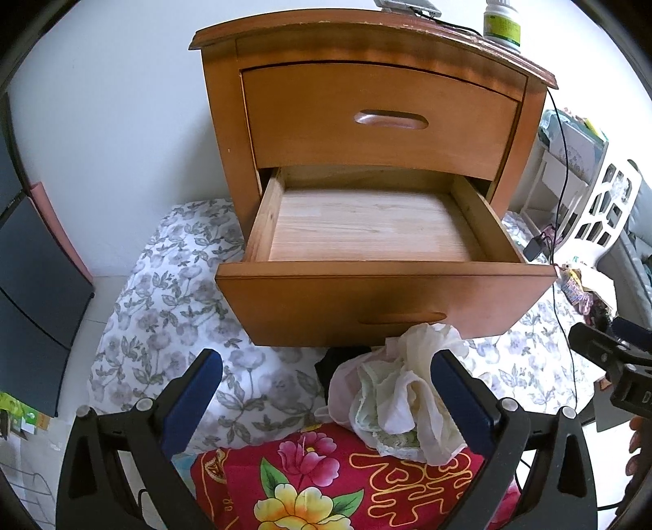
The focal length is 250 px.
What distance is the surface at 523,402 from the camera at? 33.3 cm
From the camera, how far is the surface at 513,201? 70.2 cm
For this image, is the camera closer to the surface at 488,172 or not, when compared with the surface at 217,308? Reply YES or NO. YES
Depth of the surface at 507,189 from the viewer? 31.3 cm
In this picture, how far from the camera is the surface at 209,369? 9.6 cm
